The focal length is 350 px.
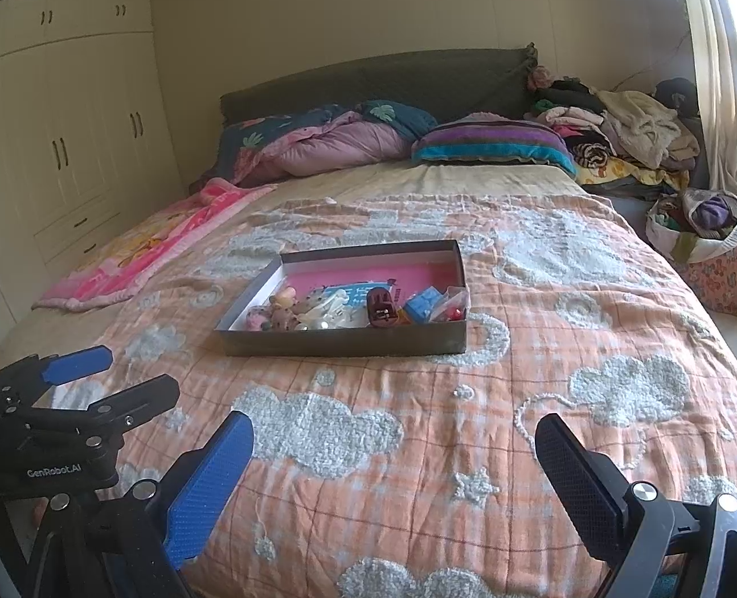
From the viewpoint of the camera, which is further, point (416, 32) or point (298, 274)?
point (416, 32)

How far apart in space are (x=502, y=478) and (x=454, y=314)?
17.7cm

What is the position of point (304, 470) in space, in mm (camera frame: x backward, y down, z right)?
(-273, 147, -57)

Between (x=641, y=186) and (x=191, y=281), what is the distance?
1.853m

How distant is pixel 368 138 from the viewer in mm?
1400

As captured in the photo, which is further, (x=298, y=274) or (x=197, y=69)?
(x=197, y=69)

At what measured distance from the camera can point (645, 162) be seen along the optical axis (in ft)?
3.891

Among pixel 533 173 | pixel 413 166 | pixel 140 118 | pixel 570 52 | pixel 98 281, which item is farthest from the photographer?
pixel 140 118

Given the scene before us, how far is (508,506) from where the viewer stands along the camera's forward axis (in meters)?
0.211

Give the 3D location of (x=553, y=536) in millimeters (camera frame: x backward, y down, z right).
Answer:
(-181, 170, 131)

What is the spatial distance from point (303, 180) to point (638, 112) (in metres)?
1.674

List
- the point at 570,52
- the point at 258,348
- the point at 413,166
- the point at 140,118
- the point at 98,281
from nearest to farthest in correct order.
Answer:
the point at 258,348 → the point at 98,281 → the point at 413,166 → the point at 570,52 → the point at 140,118

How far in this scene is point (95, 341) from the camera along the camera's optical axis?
21.06 inches

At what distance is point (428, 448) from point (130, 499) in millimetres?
250

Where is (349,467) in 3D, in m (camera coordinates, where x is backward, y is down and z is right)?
(-0.271, 0.141, -0.018)

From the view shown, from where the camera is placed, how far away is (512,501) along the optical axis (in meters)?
0.213

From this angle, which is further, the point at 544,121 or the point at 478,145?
the point at 544,121

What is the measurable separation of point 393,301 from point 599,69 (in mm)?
2351

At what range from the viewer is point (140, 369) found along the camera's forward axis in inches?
16.72

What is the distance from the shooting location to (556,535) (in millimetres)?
181

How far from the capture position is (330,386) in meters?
0.354

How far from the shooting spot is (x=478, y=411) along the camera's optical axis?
291mm

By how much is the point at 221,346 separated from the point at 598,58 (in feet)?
8.400
